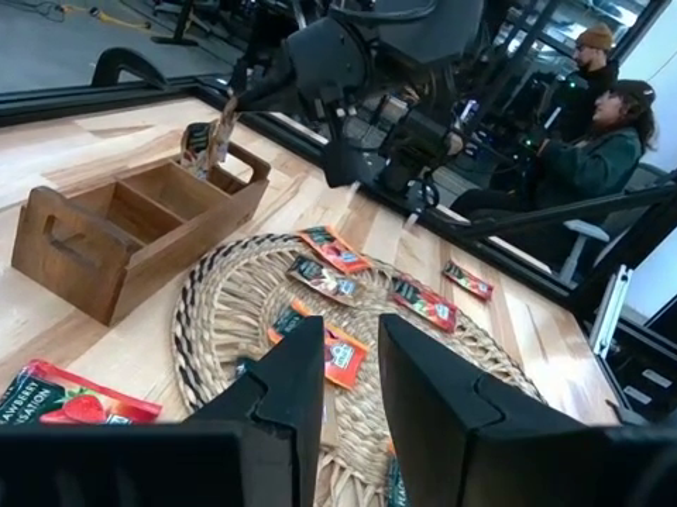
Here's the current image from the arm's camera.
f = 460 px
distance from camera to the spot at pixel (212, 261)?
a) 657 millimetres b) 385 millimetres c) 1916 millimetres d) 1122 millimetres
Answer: b
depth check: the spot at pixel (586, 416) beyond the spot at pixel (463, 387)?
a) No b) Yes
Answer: b
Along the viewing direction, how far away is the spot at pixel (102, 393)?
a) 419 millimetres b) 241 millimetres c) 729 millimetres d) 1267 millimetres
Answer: b
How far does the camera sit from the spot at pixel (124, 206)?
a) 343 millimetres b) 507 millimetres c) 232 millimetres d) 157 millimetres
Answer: a
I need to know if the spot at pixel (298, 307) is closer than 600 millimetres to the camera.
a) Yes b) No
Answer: a
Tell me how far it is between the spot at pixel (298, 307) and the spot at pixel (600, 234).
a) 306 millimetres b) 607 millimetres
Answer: b
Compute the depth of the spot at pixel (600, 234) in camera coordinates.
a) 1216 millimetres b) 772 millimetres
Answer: b
